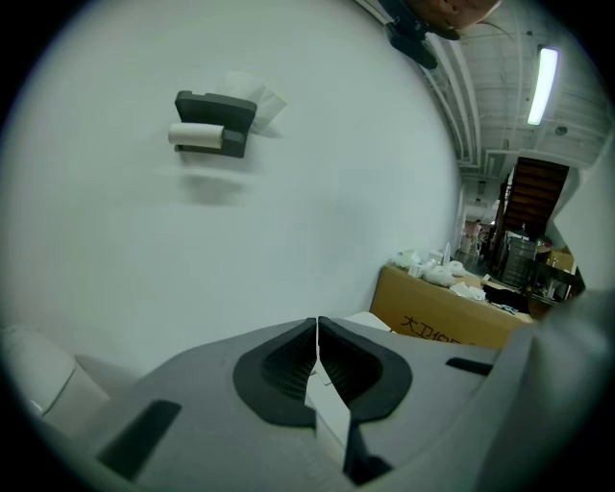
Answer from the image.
Looking at the spot at pixel column 258, row 334 and the spot at pixel column 328, row 178, what sits nearer the lens is the spot at pixel column 258, row 334.
Measured from the camera, the closer of the spot at pixel column 209, row 215 and the spot at pixel column 241, row 233 is the spot at pixel column 209, row 215.
The range from the camera to the spot at pixel column 201, row 308 is 0.33 metres.
The z-distance from the camera to the spot at pixel column 362, row 278 is 0.69 metres.
The camera is separated from the spot at pixel column 193, row 182 by 0.27 metres.
A straight line from the spot at pixel column 328, row 178 to the spot at pixel column 362, row 278 would be 0.49 metres long.
The actual distance between the spot at pixel column 209, row 215 and the spot at pixel column 258, row 334 is close to 0.34 metres.
